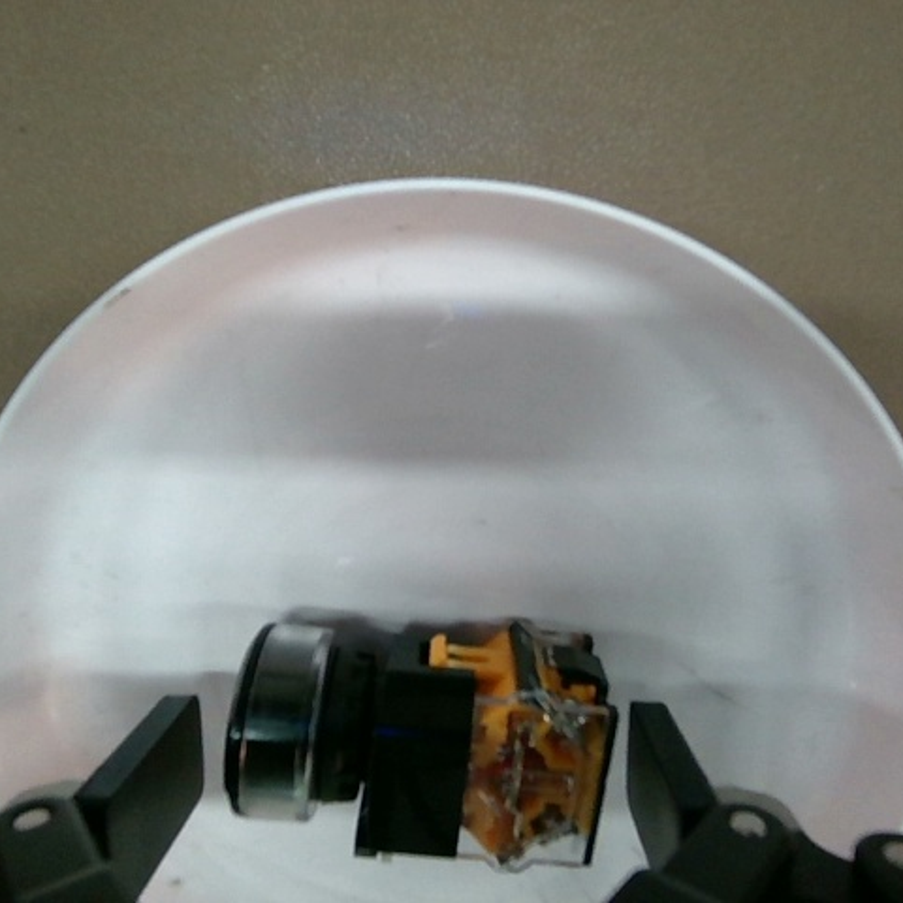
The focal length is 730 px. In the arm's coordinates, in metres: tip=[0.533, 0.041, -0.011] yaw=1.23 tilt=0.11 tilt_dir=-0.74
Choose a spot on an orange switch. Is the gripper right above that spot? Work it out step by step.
Orange switch: at (427, 753)
Where the gripper would land: (421, 719)
Offset right in the image ≈ 0.005 m
Offset up in the image ≈ 0.016 m (measured in the arm's xy plane; from this camera angle, the point appears below the landing spot)
Image right, in the arm's axes = (cos(yaw), sin(yaw)) = (cos(1.23), sin(1.23)) = (0.334, 0.942)
Image up, in the arm's axes = (-sin(yaw), cos(yaw)) = (-0.942, 0.334)
Move = offset right × image right + offset up × image up = 0.005 × (0.334, 0.942) + 0.016 × (-0.942, 0.334) = (-0.013, 0.010) m
Target = tip + move = (0.533, 0.041) + (-0.013, 0.010) = (0.520, 0.051) m
Distance to move = √((-0.013)² + 0.010²) = 0.016 m
Lined up (within 0.02 m)? 0.016 < 0.02, so yes
